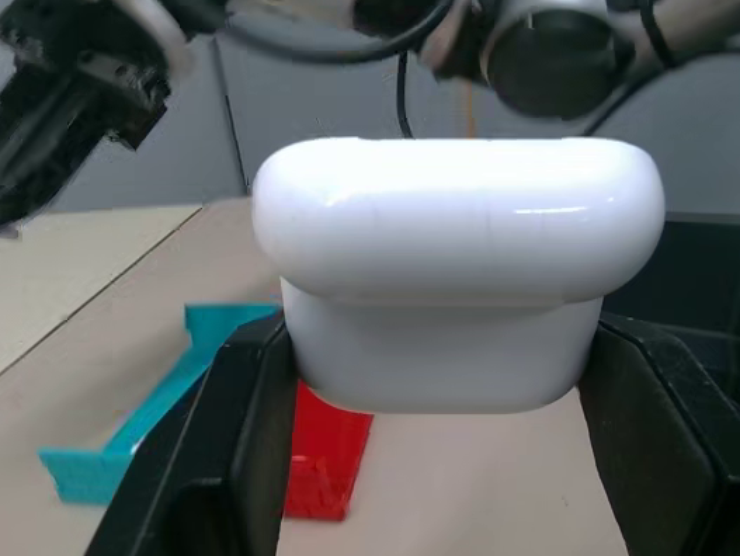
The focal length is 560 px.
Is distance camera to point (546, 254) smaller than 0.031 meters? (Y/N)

N

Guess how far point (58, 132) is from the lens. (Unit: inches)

8.8 inches.

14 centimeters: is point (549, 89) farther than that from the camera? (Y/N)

Y

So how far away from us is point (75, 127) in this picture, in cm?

Somewhere near 22.7 centimeters.

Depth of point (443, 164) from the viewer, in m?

0.068 meters, roughly.

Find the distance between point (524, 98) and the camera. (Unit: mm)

Roughly 300 millimeters.

